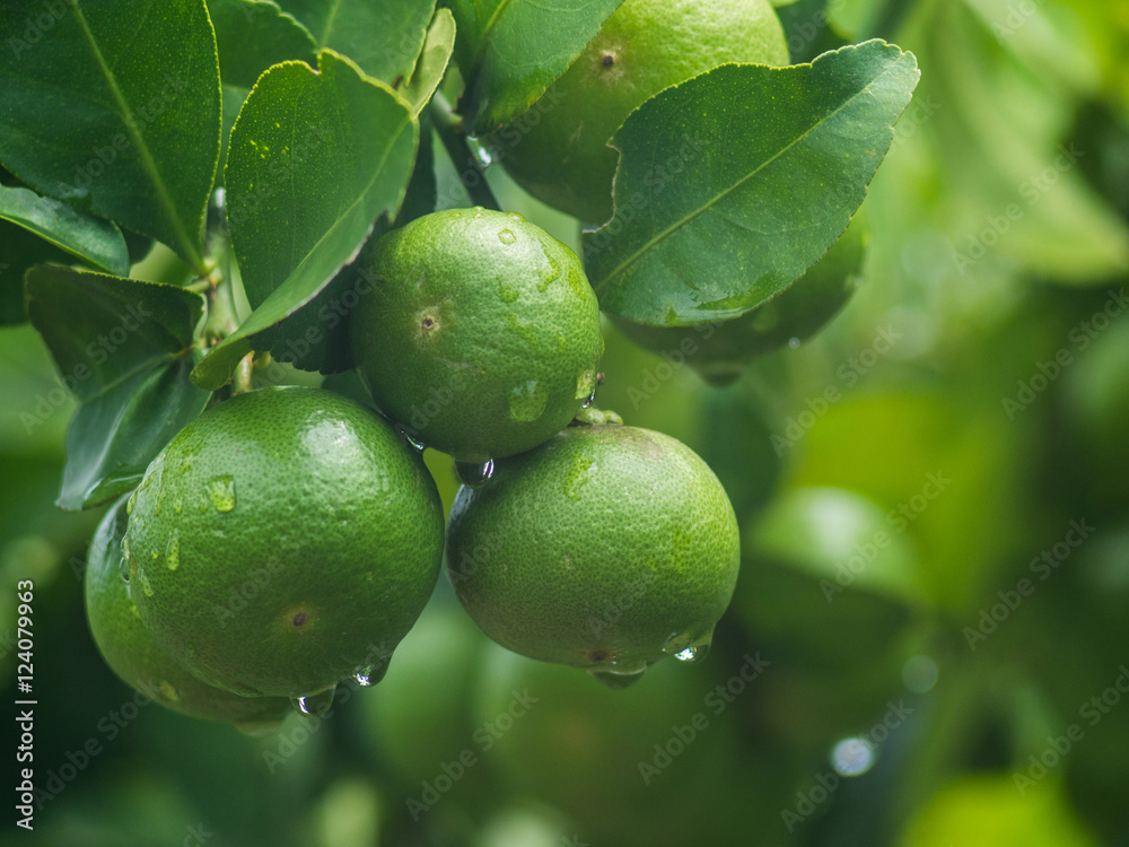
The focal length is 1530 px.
1. From this vantage point, how far off is the green leaf at (306, 195)? Answer in mm. Just the number.
218
2. By how much does the camera's distance to point (340, 5) exceed its distance to the unripe lemon at (283, 543)? Answer in mm. Just the number.
44
3. From this vantage point, how far off is the fruit stem at (462, 153)? Answer in mm. Just the number.
265
4. What's the camera's distance to point (146, 210)? Answer in mm. Just the number.
246
